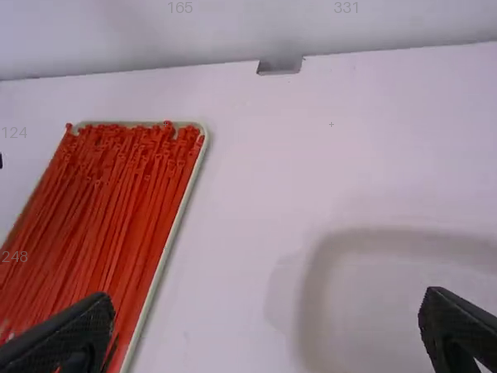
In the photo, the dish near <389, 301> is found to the right of the gripper.
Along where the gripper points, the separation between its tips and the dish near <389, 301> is 13.8cm.
